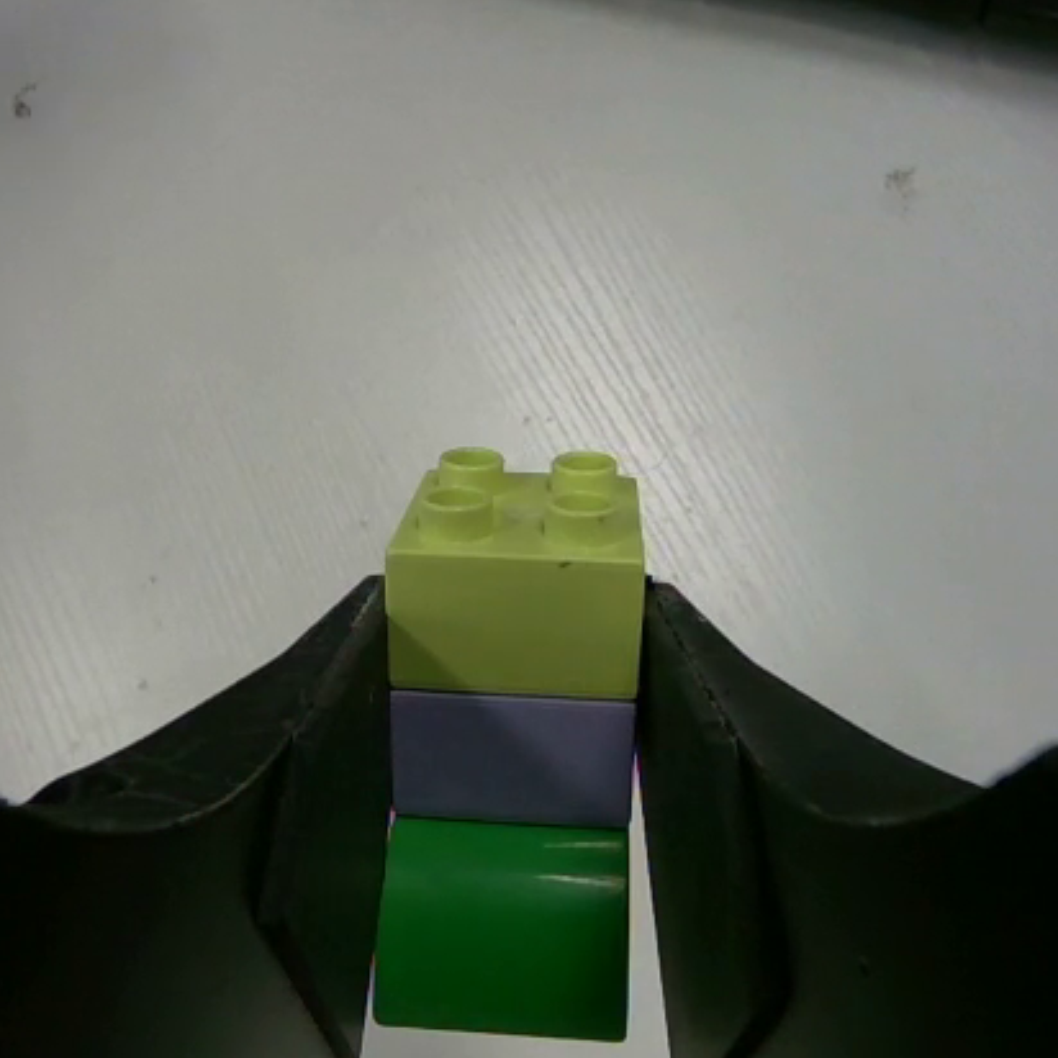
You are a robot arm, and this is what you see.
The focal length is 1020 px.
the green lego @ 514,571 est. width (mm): 31
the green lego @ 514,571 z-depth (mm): 122
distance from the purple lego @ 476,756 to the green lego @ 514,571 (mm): 26
